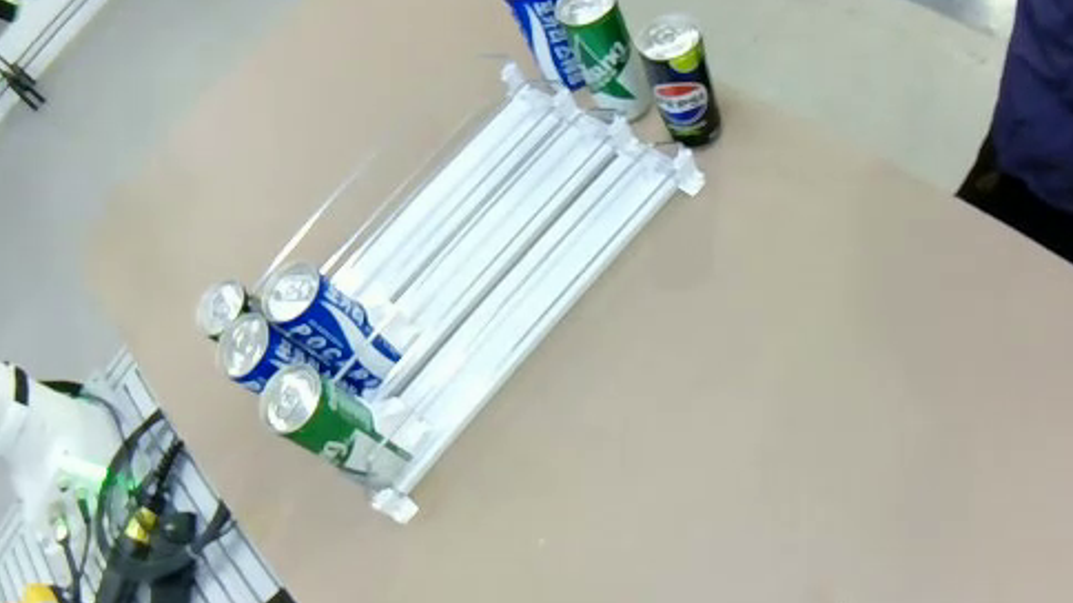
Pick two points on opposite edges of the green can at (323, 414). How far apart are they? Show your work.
Actual span ≈ 4.7 cm
Edge pixels: (305, 447), (339, 389)
Apparent span = √((339 - 305)² + (447 - 389)²) = 67 px
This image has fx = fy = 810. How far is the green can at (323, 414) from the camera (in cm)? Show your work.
Depth = focal length × actual span / apparent span = 810 × 4.7 / 67 = 56.8 cm
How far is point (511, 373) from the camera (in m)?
0.649
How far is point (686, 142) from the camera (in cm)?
68.2
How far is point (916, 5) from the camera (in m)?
1.806
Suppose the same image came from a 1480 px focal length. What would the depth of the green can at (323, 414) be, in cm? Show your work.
Depth = focal length × actual span / apparent span = 1480 × 4.7 / 67 = 103.8 cm
